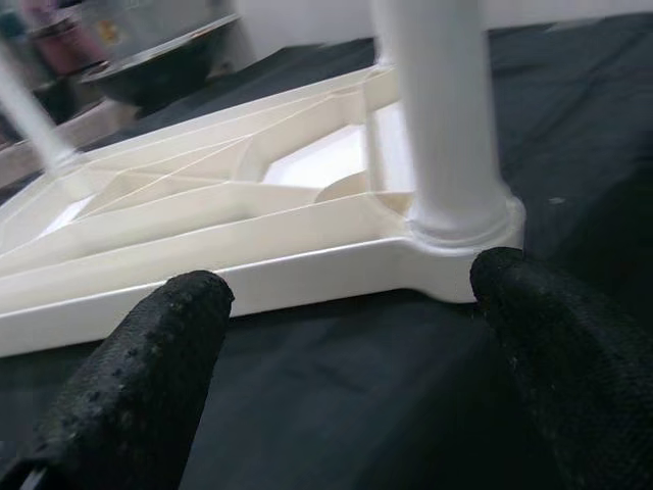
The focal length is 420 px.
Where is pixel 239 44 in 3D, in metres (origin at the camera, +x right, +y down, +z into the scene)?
(-0.233, -0.504, 1.046)

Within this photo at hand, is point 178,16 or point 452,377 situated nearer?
point 452,377

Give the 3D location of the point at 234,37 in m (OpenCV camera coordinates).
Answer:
(-0.245, -0.520, 1.041)

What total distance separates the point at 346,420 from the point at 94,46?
1.102 meters

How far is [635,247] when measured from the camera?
0.695 ft

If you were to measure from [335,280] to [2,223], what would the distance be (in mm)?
378

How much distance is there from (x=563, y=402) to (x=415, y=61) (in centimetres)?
12.3

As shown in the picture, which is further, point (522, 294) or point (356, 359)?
point (356, 359)

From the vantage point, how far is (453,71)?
15.0 cm

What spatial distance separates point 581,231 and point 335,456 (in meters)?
0.177

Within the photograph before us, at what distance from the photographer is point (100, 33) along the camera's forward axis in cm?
92.0

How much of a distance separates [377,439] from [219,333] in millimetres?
99

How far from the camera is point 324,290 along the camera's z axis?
0.220m

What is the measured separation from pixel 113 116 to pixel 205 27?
35.6 centimetres

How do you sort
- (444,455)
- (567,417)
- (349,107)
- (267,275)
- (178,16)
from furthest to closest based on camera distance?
(178,16) > (349,107) > (267,275) > (444,455) > (567,417)

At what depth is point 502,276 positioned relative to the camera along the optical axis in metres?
0.088

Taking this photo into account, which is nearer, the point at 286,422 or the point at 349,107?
the point at 286,422

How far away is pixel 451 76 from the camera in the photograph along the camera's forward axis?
0.150 meters

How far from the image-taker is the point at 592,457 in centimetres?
6.3

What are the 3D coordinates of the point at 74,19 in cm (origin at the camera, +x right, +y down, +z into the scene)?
(-61.6, -53.8, 99.3)

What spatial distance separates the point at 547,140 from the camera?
317 millimetres

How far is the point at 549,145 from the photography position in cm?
31.0

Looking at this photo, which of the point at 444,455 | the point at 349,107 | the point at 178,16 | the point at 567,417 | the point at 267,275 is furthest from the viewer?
the point at 178,16
